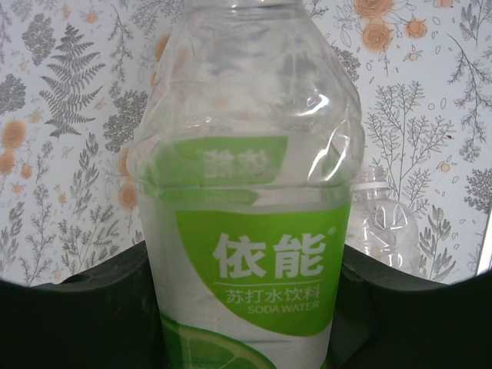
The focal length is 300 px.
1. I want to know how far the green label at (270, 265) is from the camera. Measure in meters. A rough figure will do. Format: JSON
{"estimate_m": 0.07}
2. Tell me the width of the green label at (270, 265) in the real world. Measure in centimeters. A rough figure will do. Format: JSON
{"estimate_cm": 4}
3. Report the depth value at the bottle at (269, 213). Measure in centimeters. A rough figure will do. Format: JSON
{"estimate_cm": 6}
